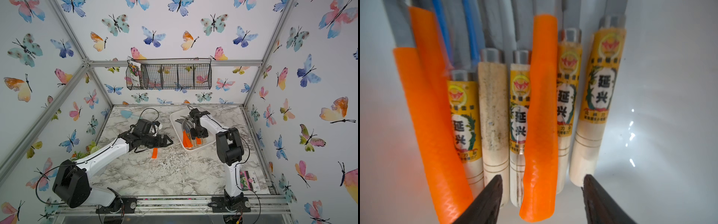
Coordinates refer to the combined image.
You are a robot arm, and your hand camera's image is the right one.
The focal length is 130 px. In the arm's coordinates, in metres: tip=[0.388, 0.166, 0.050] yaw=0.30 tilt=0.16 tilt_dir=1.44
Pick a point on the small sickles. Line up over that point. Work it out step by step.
Small sickles: at (493, 116)
Where the gripper would land: (540, 178)
Offset right in the image ≈ -0.034 m
Offset up in the image ≈ 0.044 m
Image right, in the arm's axes = (cos(yaw), sin(yaw)) = (cos(0.30), sin(0.30)) = (0.955, 0.296)
Image up, in the arm's axes = (-sin(yaw), cos(yaw)) = (-0.296, 0.955)
Move = offset right × image right + offset up × image up = -0.034 × (0.955, 0.296) + 0.044 × (-0.296, 0.955) = (-0.045, 0.032) m
Target = tip + move = (0.388, 0.166) + (-0.045, 0.032) = (0.343, 0.198) m
Length of the move = √((-0.045)² + 0.032²) = 0.055 m
Lined up before moving (within 0.02 m)? 0.055 ≥ 0.02, so no
